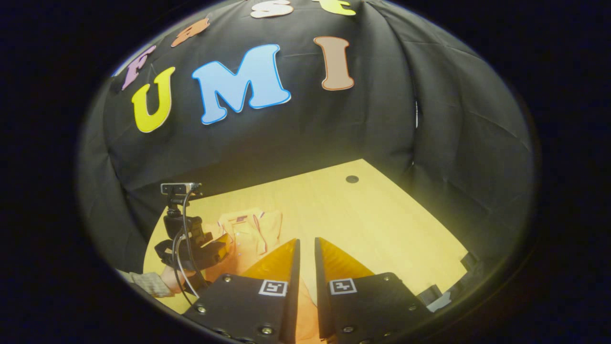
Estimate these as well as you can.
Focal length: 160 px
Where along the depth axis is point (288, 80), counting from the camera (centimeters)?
About 46.1 cm.

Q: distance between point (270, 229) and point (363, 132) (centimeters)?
Around 61.2 cm, point to point.

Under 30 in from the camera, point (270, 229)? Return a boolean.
True

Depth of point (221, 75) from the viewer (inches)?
About 14.9 in from the camera.

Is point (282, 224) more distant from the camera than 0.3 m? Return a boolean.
True

